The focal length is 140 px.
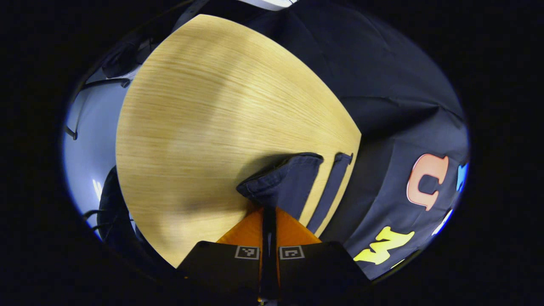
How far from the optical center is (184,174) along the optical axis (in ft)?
0.316

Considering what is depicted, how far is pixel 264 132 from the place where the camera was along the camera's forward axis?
5.71 inches

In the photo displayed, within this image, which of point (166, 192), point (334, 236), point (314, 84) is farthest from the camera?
point (334, 236)

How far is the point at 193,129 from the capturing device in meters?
0.093

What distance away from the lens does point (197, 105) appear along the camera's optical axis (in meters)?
0.089

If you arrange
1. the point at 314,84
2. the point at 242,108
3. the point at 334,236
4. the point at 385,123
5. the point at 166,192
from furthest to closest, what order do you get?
the point at 334,236 → the point at 385,123 → the point at 314,84 → the point at 242,108 → the point at 166,192

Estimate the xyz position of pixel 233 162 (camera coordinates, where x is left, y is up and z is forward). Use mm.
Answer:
(36, -7, 128)

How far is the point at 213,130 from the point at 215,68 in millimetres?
64

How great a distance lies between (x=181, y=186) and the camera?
0.096 m

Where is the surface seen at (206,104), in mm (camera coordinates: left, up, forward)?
(52, 47, 94)

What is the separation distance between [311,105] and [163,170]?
0.212m

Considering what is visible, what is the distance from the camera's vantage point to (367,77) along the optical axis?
406 mm

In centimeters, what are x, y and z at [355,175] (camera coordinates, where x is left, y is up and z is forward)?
(-42.1, -11.1, 57.2)

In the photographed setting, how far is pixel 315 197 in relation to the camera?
0.306 metres

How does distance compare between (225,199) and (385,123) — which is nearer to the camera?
(225,199)

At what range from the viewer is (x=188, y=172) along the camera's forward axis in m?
0.098

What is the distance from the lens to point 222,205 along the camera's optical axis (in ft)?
0.427

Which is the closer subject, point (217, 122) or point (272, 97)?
point (217, 122)

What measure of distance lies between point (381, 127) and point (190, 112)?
29.26 inches

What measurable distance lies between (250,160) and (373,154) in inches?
25.04

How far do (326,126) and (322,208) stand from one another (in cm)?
29.7

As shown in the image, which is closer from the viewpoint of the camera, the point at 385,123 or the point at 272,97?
the point at 272,97

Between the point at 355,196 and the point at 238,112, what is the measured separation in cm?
68.8
